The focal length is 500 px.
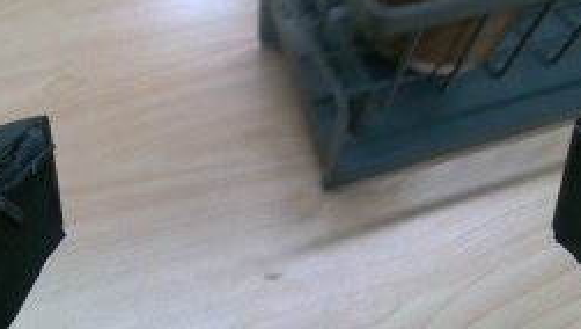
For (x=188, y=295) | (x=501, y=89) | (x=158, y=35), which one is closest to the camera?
(x=188, y=295)

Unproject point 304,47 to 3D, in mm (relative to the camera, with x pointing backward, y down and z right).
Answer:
(-229, -54, 6)

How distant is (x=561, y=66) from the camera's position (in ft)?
0.840

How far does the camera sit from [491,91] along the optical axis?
0.803 feet

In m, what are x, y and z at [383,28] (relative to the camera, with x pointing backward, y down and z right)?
(-0.148, -0.040, 0.027)

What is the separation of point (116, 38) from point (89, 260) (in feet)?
0.412

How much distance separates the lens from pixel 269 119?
0.248 metres

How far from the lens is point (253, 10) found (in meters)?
0.286

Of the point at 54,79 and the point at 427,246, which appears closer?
the point at 427,246

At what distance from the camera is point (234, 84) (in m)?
0.257

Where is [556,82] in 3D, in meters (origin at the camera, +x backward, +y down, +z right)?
(-0.253, -0.041, 0.130)

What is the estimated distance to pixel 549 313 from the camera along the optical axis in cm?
21.3

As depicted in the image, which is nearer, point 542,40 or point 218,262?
point 218,262

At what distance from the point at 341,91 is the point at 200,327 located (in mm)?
107

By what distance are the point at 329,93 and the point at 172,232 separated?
0.091 meters

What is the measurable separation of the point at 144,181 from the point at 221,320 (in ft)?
0.231

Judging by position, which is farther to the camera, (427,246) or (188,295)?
(427,246)

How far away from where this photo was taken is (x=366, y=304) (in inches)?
8.17

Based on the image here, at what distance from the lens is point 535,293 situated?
0.712 ft

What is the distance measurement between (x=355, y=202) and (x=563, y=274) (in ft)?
0.297

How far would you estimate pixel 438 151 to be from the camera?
0.238 metres

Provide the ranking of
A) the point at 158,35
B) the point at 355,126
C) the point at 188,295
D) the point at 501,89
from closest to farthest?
1. the point at 188,295
2. the point at 355,126
3. the point at 501,89
4. the point at 158,35
